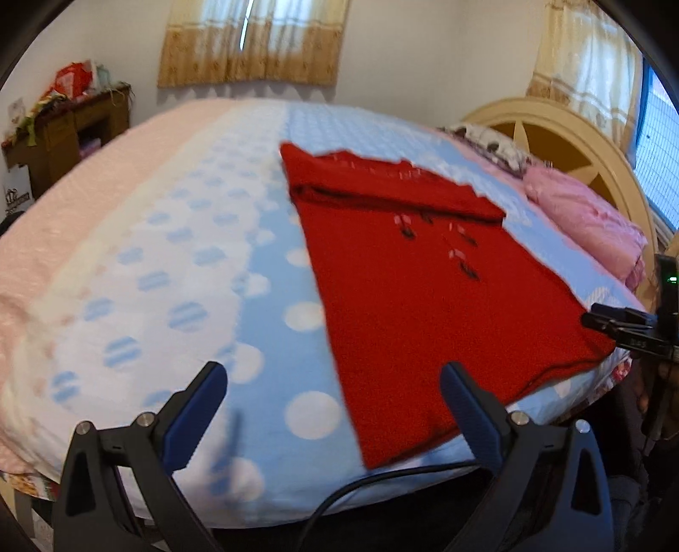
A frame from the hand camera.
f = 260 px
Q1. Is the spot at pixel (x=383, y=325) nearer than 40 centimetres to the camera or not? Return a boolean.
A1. true

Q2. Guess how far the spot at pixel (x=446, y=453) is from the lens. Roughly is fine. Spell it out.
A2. twelve centimetres

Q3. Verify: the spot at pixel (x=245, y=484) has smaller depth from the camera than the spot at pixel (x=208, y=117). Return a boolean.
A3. true

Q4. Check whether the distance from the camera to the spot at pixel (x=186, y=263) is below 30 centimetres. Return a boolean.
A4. true

